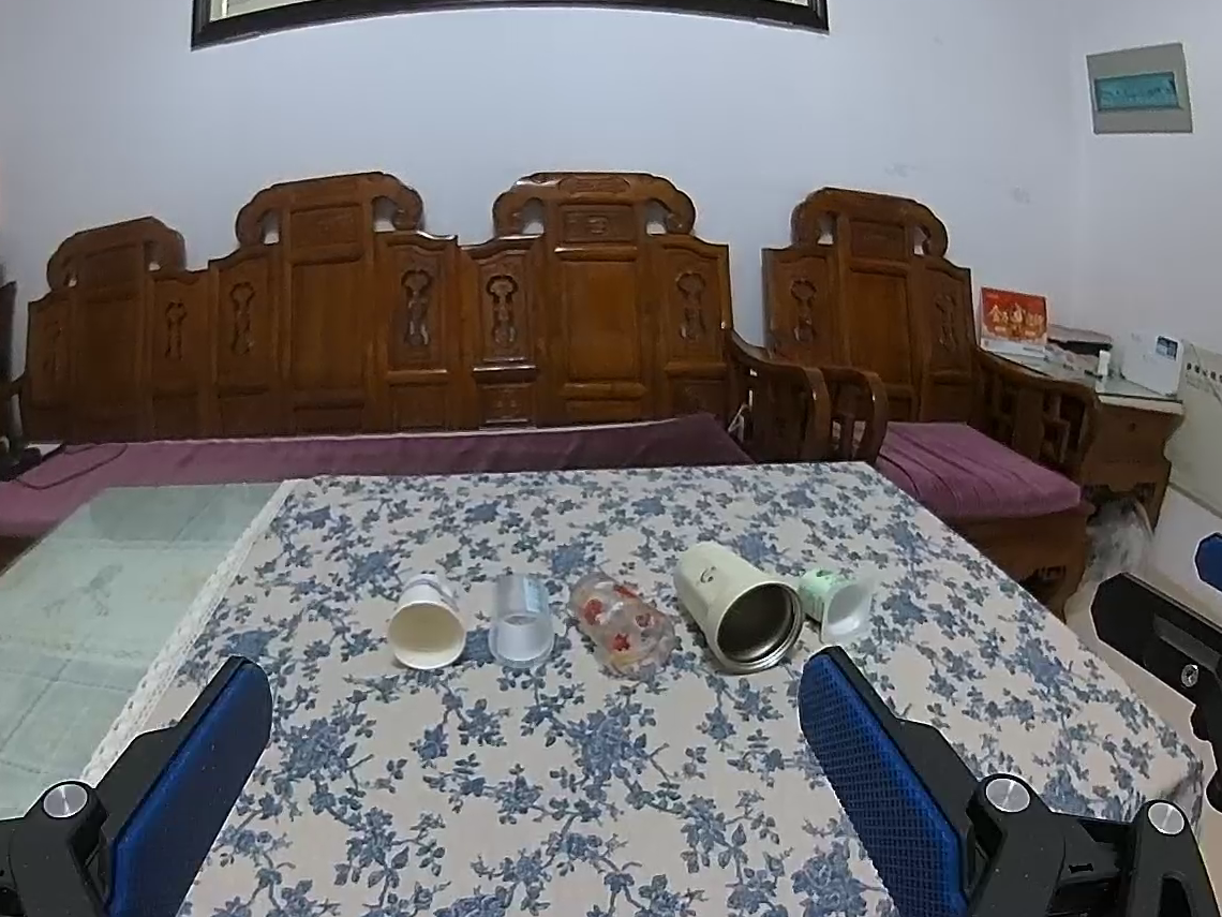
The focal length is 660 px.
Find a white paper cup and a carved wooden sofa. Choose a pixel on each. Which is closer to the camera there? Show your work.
White paper cup: at (428, 629), depth ≈ 57.6 cm
Carved wooden sofa: at (433, 366), depth ≈ 165.0 cm
Compare the depths: 57.6 < 165.0
Closer to the camera: white paper cup
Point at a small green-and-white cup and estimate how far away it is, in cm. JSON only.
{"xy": [837, 600], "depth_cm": 59.2}
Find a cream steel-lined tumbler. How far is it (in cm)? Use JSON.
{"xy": [735, 604], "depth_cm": 57.8}
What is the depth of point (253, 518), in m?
0.897
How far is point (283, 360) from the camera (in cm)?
164.1
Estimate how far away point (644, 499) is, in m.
0.940
